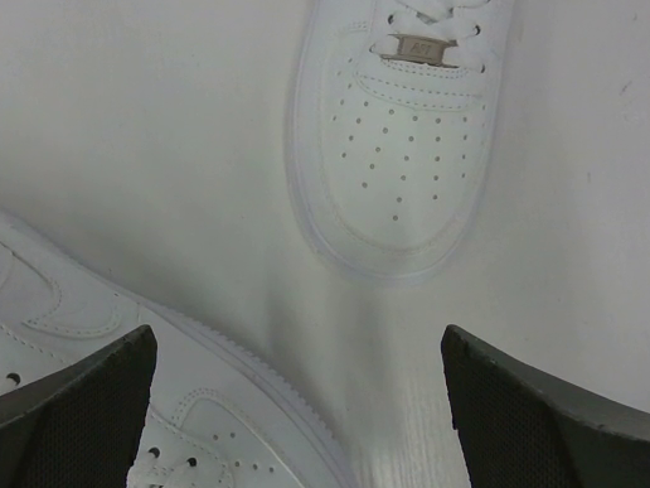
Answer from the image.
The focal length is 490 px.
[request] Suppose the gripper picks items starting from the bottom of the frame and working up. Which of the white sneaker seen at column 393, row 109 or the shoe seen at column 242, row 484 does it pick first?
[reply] The shoe.
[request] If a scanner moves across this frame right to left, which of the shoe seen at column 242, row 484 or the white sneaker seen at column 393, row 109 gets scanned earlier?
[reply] The white sneaker.
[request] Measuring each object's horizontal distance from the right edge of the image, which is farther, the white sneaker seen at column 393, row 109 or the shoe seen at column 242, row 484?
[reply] The shoe.
